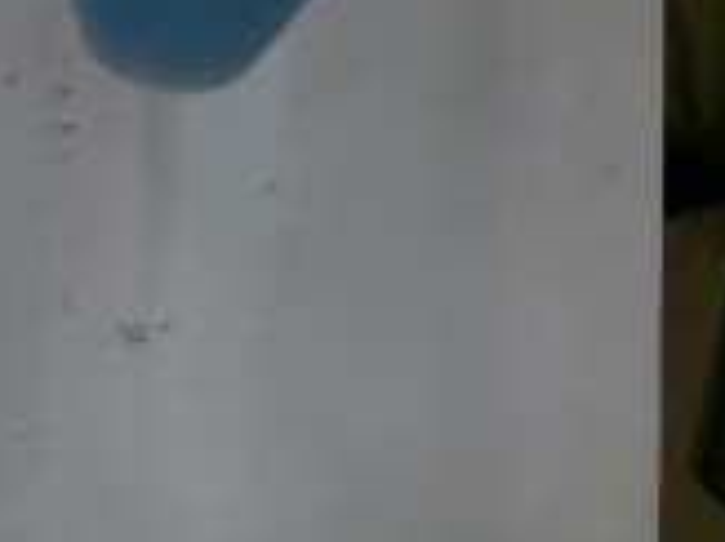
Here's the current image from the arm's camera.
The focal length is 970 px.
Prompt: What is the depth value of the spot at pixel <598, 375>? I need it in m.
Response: 0.316 metres

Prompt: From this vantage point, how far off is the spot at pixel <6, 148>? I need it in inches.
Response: 10.5 inches

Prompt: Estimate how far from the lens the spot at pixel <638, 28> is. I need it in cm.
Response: 31.7 centimetres

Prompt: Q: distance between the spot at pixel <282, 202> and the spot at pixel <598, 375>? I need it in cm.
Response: 11.0 centimetres

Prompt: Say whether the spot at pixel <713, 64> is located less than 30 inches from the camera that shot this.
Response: yes

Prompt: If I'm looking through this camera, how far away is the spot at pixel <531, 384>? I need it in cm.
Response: 31.0 centimetres

